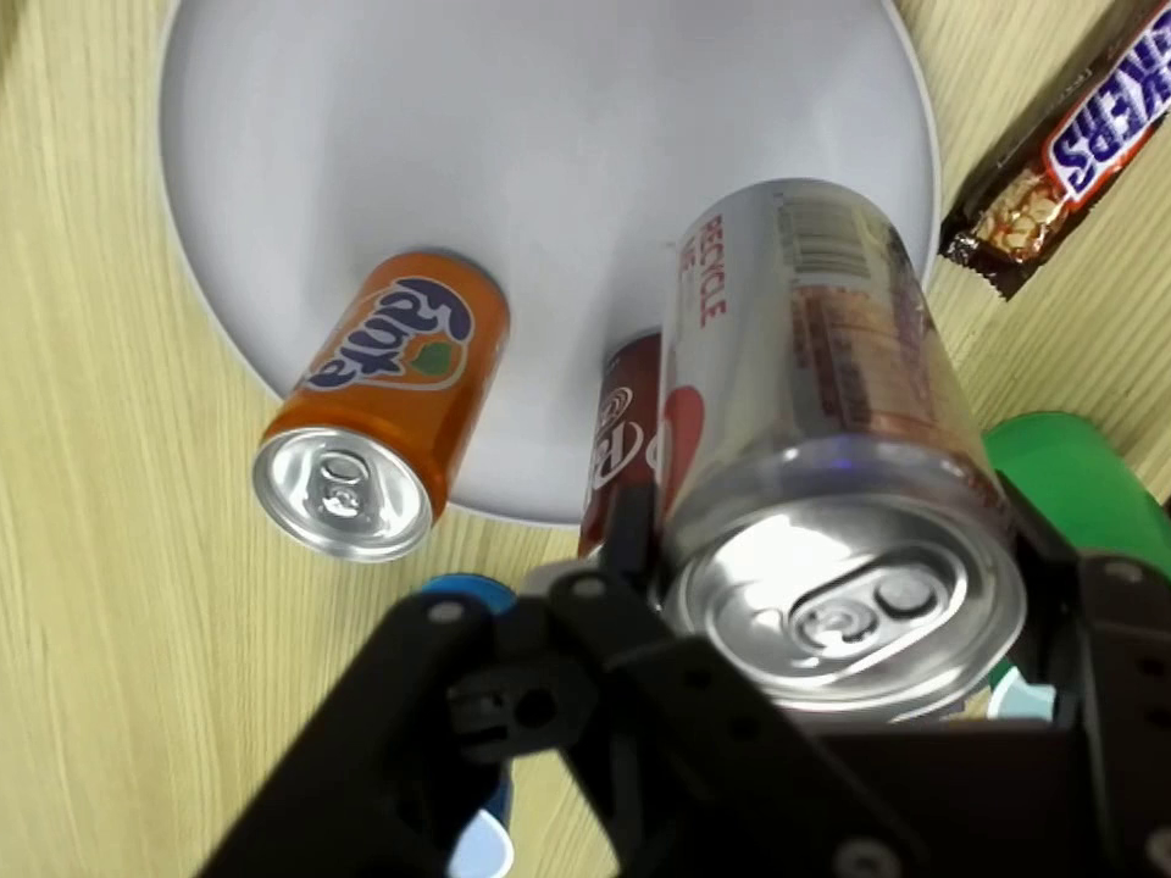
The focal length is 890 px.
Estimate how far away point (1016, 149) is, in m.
0.283
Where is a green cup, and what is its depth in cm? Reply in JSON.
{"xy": [1077, 476], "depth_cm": 31.8}
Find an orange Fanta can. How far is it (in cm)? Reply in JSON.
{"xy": [382, 401], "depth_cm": 25.9}
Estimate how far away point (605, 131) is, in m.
0.296
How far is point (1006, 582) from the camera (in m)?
0.133
